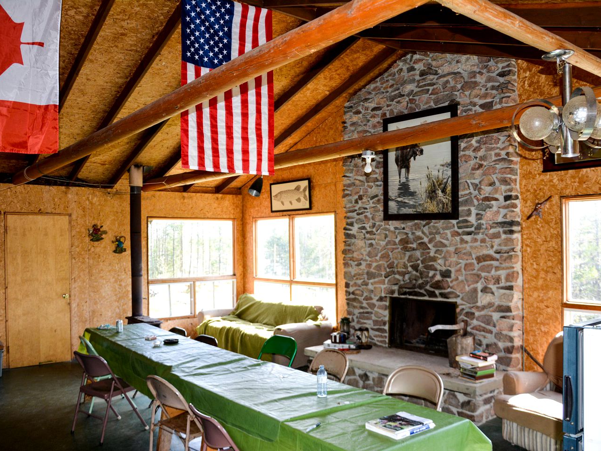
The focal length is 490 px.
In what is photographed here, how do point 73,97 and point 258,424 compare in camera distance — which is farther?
point 73,97

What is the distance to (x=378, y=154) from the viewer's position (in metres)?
7.07

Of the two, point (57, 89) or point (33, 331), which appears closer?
point (57, 89)

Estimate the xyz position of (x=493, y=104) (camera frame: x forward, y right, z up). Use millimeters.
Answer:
(5800, 2273, 1418)

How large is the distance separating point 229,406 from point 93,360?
2.06 meters

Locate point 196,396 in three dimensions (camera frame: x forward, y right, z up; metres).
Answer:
(3.77, -0.81, -1.33)

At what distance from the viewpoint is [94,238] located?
8.53 m

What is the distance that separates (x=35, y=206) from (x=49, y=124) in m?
5.46

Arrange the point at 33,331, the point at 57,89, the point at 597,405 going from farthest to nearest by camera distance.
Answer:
1. the point at 33,331
2. the point at 57,89
3. the point at 597,405

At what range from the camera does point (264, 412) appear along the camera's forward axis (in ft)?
10.3

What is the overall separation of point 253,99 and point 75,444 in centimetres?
377

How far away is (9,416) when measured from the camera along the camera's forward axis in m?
5.50

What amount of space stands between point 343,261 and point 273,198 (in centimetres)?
227

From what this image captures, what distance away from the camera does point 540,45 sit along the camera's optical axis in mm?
2916

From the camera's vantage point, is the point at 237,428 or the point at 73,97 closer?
the point at 237,428

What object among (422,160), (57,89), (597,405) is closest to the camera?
(597,405)

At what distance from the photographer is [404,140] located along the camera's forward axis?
4.93 m

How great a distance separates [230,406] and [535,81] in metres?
4.75

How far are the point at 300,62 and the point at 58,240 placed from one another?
5.10 metres

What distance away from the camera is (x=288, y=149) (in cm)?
900

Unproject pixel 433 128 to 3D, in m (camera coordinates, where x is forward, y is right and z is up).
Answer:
(4.68, 1.26, 0.92)

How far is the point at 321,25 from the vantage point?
266 centimetres

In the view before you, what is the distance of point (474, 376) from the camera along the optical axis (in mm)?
5208
